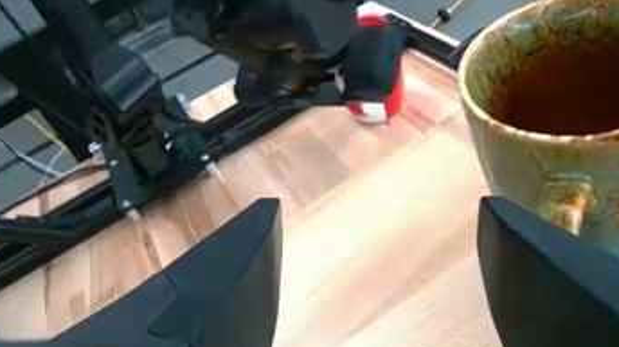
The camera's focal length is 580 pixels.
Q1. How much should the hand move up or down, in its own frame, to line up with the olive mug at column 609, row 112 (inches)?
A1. 1.5 down

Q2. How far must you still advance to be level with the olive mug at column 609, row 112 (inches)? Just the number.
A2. 6.6

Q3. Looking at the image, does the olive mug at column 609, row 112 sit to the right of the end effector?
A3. yes

